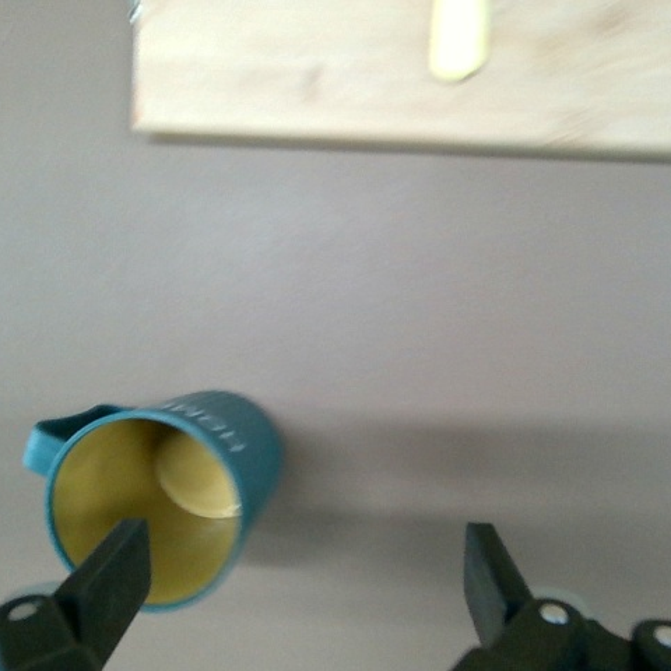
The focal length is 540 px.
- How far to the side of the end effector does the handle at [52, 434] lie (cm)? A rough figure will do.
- My estimate is 14 cm left.
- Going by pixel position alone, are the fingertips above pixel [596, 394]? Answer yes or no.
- No.
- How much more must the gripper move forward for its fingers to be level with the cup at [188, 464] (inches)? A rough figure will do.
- Still 6 in.
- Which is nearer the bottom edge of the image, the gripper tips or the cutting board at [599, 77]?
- The gripper tips are closer to the bottom edge than the cutting board at [599, 77].
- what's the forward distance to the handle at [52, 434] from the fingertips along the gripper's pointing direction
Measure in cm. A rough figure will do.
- Looks like 11 cm.
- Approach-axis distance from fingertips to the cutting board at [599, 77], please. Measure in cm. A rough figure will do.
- 14 cm forward.
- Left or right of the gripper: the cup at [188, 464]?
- Left.
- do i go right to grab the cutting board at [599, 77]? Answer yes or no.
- yes
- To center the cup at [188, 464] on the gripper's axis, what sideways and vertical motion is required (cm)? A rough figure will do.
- Move the gripper 8 cm left and 3 cm down.
